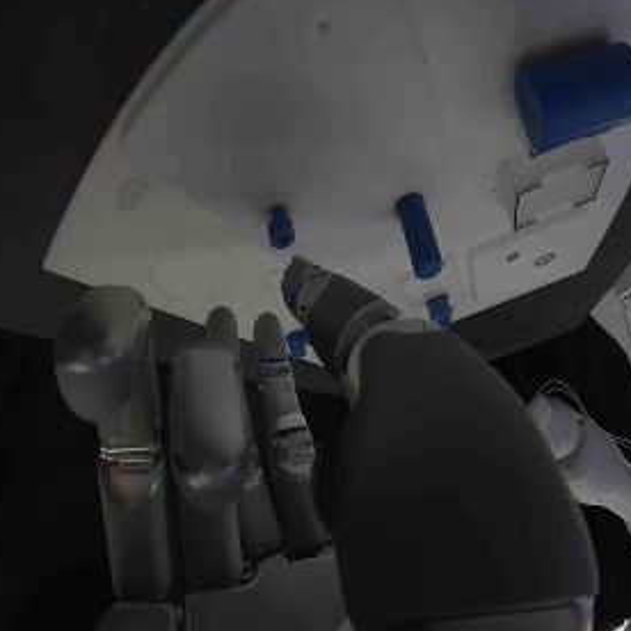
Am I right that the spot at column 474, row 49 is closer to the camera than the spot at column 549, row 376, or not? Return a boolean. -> true
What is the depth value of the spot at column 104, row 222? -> 14.7 cm
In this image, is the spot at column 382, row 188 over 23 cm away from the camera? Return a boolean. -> false
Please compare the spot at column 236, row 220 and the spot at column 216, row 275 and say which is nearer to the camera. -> the spot at column 236, row 220
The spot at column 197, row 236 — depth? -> 17.7 cm
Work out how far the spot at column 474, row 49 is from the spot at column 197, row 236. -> 16.2 cm
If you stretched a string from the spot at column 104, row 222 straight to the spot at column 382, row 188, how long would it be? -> 15.1 cm
